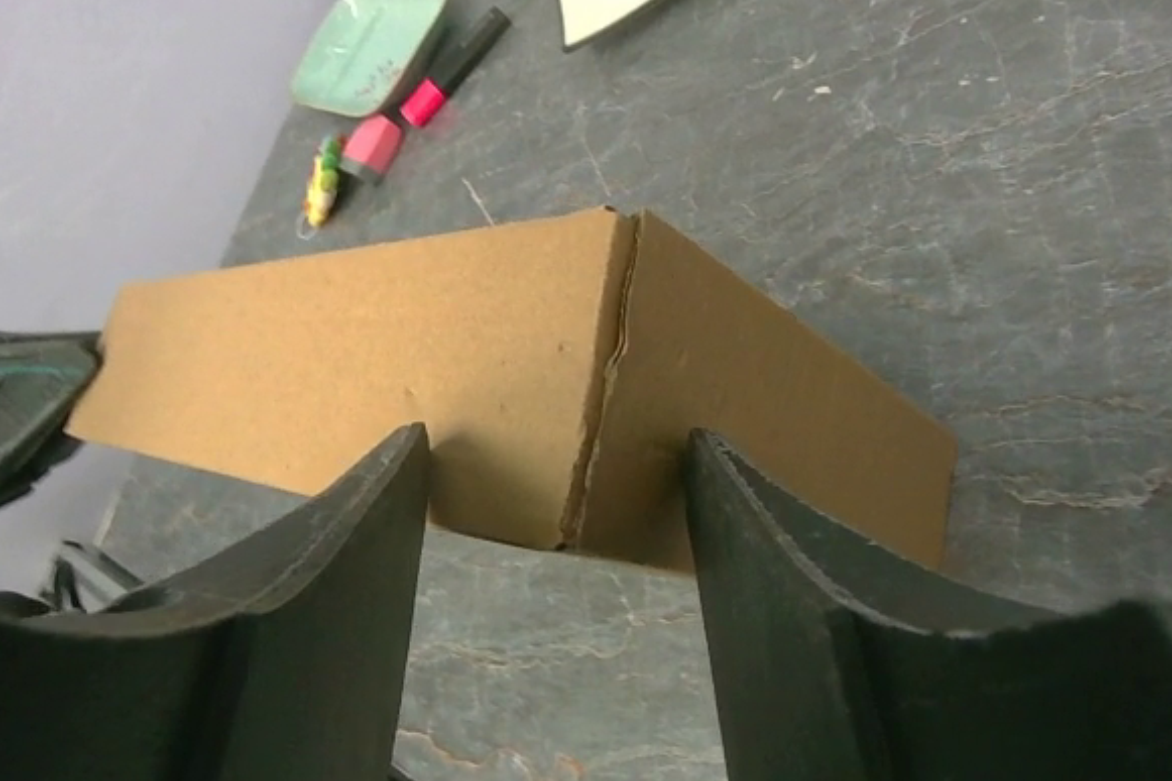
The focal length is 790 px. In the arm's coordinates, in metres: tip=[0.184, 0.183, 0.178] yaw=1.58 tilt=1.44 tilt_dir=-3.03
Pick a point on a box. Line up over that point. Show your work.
Box: pixel (559, 350)
Spot straight below the gripper: (557, 447)
Error right in the picture ≈ 0.013 m
Error up in the picture ≈ 0.010 m
Picture right, in the arm's axes = (cos(yaw), sin(yaw)) = (cos(1.58), sin(1.58)) = (-0.009, 1.000)
Picture up, in the arm's axes = (-sin(yaw), cos(yaw)) = (-1.000, -0.009)
Move = error right × picture right + error up × picture up = 0.013 × (-0.009, 1.000) + 0.010 × (-1.000, -0.009) = (-0.010, 0.013) m
Goal = tip + move = (0.184, 0.183) + (-0.010, 0.013) = (0.174, 0.196) m
Distance to move = √((-0.010)² + 0.013²) = 0.016 m
Lined up before the move (within 0.02 m)? 0.016 < 0.02, so yes
